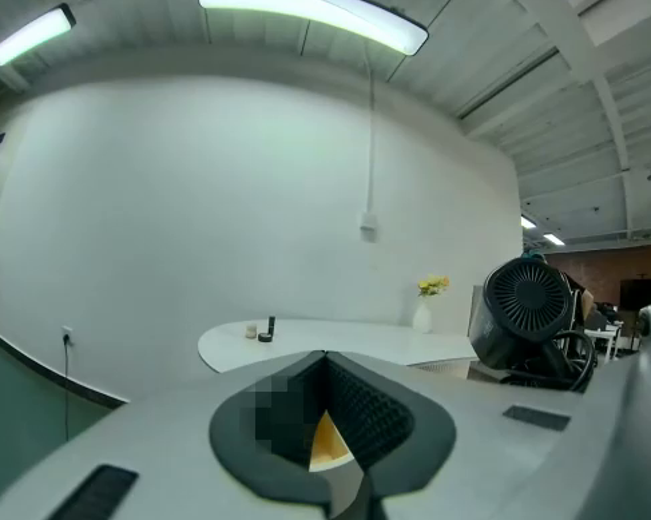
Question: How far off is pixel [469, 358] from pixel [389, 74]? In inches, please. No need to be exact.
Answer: Roughly 80 inches in a straight line.

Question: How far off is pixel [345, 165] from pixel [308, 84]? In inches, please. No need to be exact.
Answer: Roughly 26 inches in a straight line.

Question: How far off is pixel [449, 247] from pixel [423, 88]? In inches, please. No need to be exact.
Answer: Roughly 55 inches in a straight line.

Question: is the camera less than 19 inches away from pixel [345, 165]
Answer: No.

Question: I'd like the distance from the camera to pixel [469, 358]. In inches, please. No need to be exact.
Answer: Approximately 26 inches.

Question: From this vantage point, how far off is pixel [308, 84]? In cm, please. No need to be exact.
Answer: Roughly 111 centimetres from the viewpoint.

